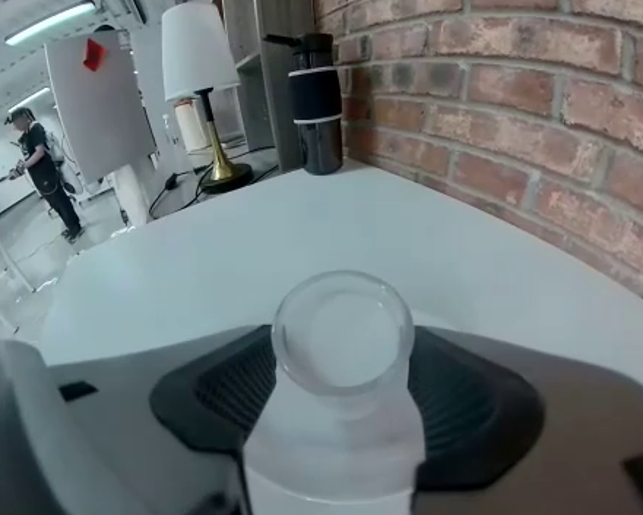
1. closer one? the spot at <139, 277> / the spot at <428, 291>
the spot at <428, 291>
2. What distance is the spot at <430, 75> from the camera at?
22.5 cm
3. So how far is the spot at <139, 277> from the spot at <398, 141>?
44.7 cm
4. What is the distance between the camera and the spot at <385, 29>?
23.1 cm
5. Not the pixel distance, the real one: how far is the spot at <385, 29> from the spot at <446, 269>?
37.4 cm
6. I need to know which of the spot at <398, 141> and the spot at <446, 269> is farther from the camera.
the spot at <398, 141>
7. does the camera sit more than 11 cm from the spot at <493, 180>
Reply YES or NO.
YES
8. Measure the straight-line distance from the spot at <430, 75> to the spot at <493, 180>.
17.4 cm
